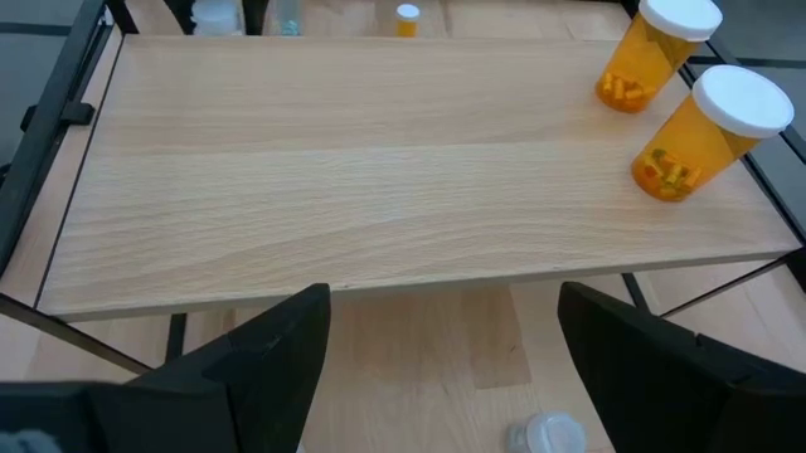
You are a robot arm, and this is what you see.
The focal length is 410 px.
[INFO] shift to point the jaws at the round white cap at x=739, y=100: Right by 14.9 cm, up by 4.5 cm.
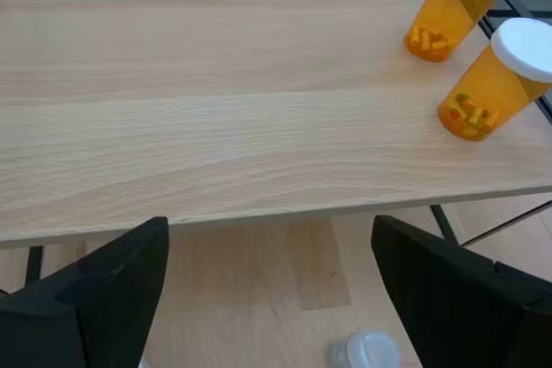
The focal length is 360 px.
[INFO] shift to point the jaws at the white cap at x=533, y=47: Right by 14.8 cm, up by 4.8 cm.
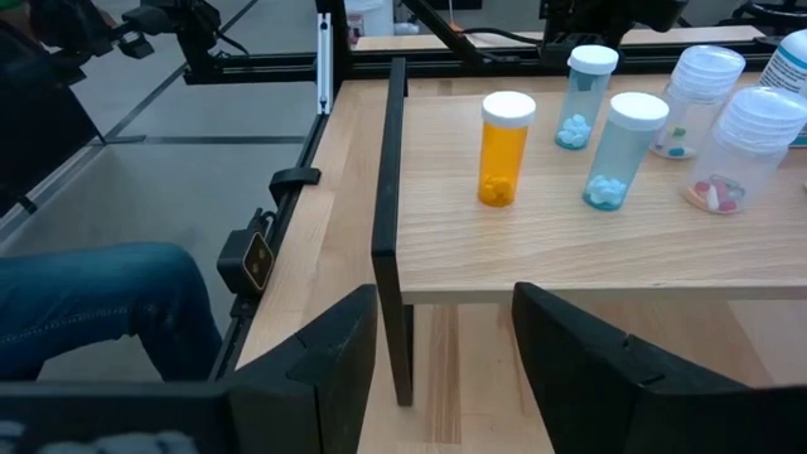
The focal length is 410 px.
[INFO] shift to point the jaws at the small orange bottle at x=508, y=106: Right by 4.1 cm, up by 4.1 cm.
